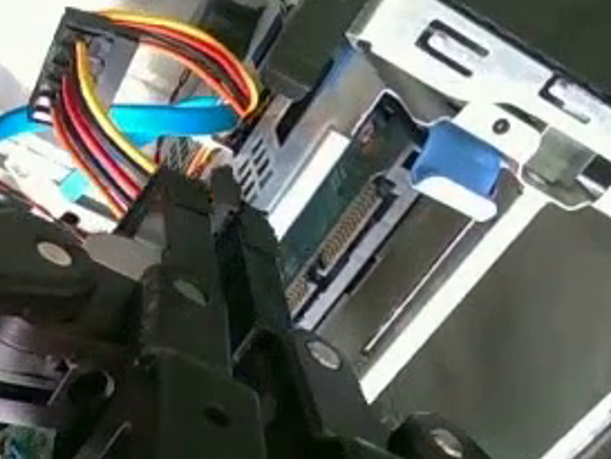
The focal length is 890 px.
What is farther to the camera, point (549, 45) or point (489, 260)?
point (489, 260)

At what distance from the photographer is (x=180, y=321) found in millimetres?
109

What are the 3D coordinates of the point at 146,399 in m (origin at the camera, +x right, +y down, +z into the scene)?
(-0.016, 0.018, 0.090)

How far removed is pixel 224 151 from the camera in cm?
24.4

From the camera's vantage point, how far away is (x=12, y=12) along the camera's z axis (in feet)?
1.00

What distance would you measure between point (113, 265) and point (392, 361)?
9.8 cm

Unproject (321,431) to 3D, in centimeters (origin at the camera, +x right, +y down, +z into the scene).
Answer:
(0.2, 2.5, 11.1)

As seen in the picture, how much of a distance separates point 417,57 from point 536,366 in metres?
0.13

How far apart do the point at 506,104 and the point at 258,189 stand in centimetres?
6.1

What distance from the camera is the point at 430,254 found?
194 mm

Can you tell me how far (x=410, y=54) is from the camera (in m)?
0.15

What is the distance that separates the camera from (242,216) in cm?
15.8

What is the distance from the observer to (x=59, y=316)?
0.351 feet

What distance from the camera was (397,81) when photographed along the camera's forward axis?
18.3cm

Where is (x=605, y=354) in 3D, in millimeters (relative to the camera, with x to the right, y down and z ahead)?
(69, 30, 223)

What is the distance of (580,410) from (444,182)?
66 mm

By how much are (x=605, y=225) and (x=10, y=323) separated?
0.19m

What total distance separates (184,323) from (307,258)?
0.09 meters

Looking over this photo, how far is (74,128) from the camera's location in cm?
16.3
